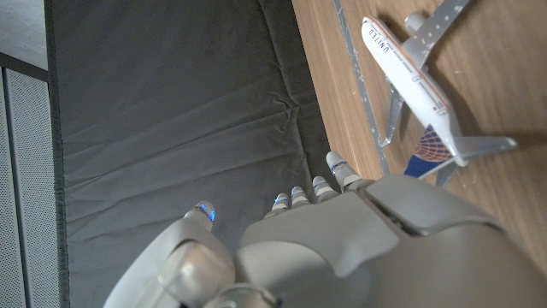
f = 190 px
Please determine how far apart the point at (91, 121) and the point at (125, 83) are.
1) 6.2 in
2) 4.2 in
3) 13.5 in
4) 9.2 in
1)

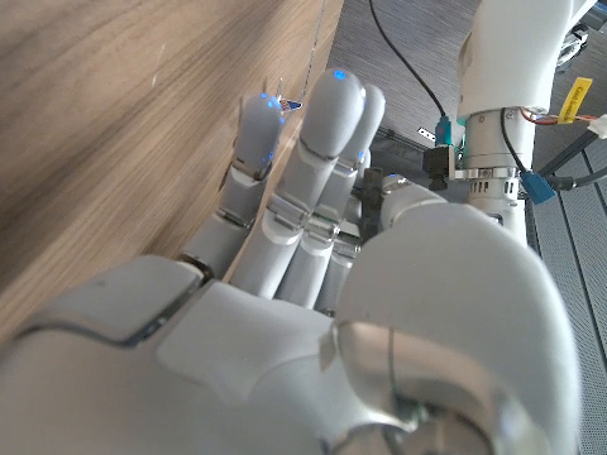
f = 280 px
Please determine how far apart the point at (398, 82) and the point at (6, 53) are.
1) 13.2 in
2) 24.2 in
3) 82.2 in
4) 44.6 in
3)

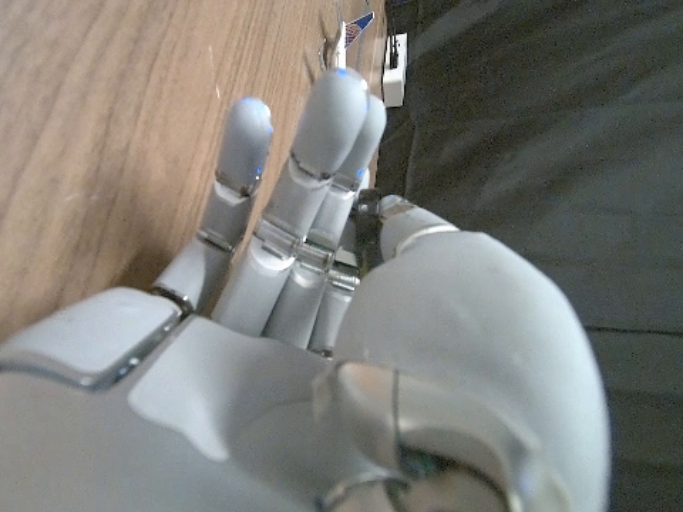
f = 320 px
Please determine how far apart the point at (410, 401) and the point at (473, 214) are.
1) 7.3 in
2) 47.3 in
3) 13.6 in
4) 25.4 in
4)

